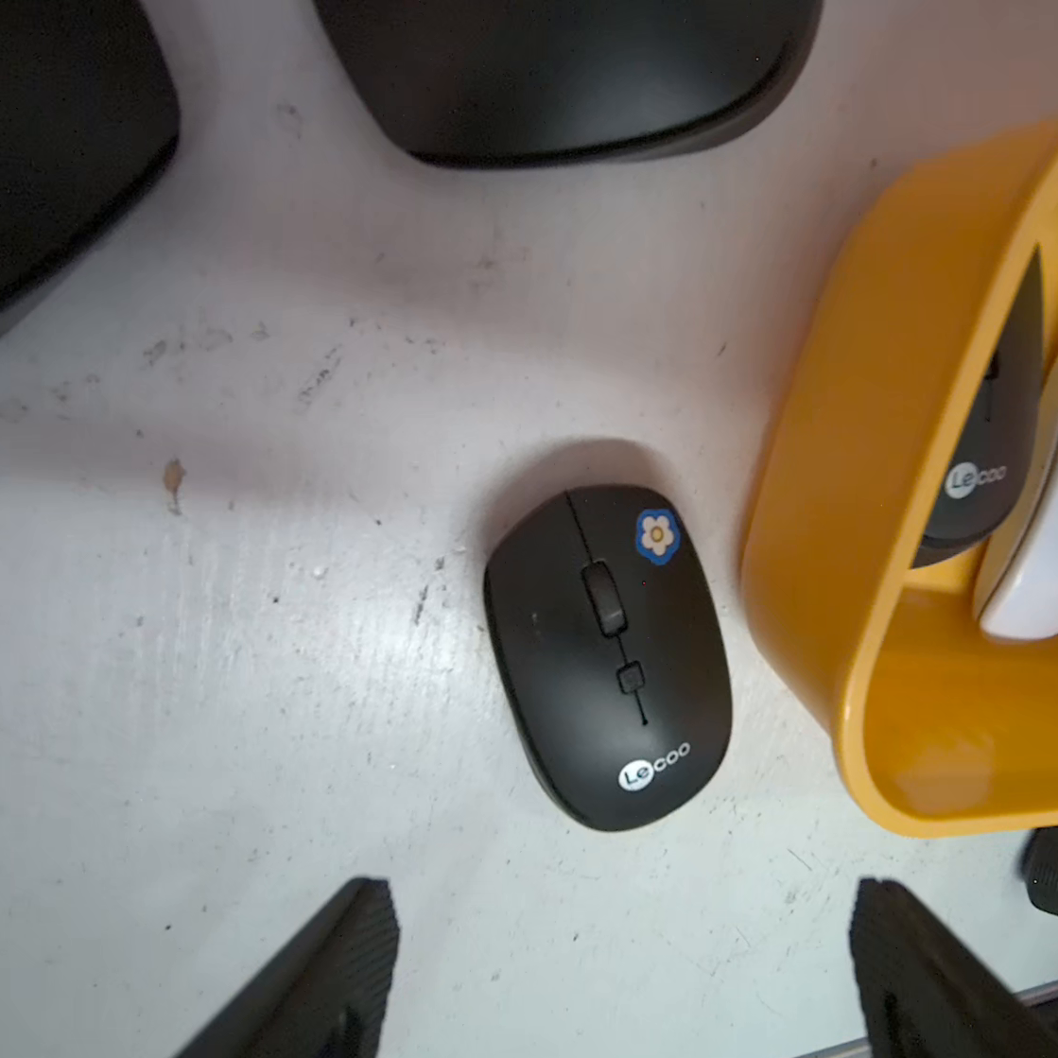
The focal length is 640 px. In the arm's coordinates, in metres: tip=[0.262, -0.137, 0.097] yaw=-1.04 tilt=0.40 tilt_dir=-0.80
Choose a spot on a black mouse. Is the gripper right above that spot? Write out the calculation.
Black mouse: pixel (606, 635)
Where the gripper would land: (514, 686)
Gap right in the picture: about 0.022 m
Gap up in the picture: about 0.010 m
Picture right, in the arm's axes = (cos(yaw), sin(yaw)) = (cos(-1.04), sin(-1.04)) = (0.506, -0.862)
Picture up, in the arm's axes = (-sin(yaw), cos(yaw)) = (0.862, 0.506)
Move = gap right * picture right + gap up * picture up = 0.022 * (0.506, -0.862) + 0.010 * (0.862, 0.506) = (0.020, -0.014) m
Goal = tip + move = (0.262, -0.137) + (0.020, -0.014) = (0.282, -0.151) m
Length of the move = sqrt(0.020^2 + (-0.014)^2) = 0.024 m
Lined up (within 0.02 m)? 0.024 >= 0.02, so no
